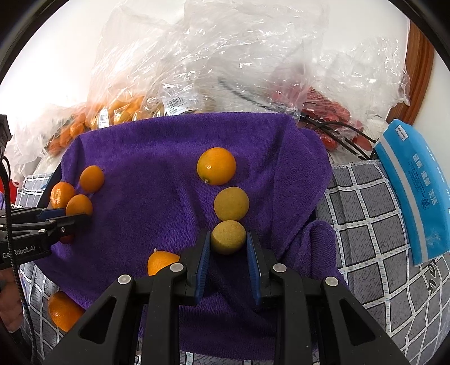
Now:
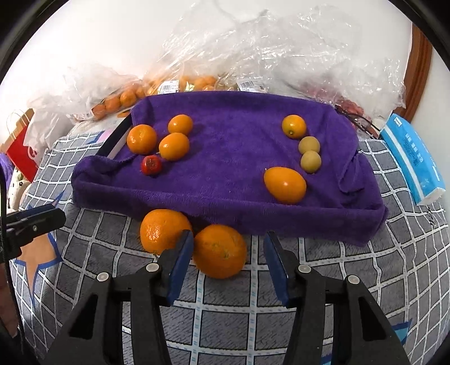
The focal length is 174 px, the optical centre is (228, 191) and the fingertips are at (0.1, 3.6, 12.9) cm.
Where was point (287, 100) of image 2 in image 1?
[220, 120]
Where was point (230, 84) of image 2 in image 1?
[153, 107]
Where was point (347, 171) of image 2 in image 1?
[288, 251]
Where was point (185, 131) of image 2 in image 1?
[94, 189]
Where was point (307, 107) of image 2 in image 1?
[250, 125]
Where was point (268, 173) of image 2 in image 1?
[150, 261]
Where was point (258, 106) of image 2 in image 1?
[183, 134]
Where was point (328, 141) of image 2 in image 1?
[274, 186]
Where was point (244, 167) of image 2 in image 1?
[138, 242]
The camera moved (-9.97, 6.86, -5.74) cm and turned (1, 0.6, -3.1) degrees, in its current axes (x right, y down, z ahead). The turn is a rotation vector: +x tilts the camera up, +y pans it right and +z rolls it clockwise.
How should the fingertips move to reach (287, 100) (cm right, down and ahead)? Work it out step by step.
Same point in image 1: (220, 120)
Lens distortion: too large to triangulate
Depth ≈ 23.4 cm
Right of the camera ≈ 9.3 cm
Down from the camera ≈ -14.1 cm
From the fingertips = (right, down, depth) - fingertips = (9.3, -14.1, 23.4) - (0.1, 3.6, 12.9) = (9.2, -17.7, 10.5) cm
Between the fingers? no
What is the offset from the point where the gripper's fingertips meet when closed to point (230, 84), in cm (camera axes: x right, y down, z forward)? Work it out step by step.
Same point in image 1: (153, 107)
Lens distortion: too large to triangulate
Depth ≈ 26.4 cm
Right of the camera ≈ 0.4 cm
Down from the camera ≈ -18.9 cm
From the fingertips = (right, down, depth) - fingertips = (0.4, -18.9, 26.4) - (0.1, 3.6, 12.9) = (0.3, -22.5, 13.5) cm
Between the fingers? no
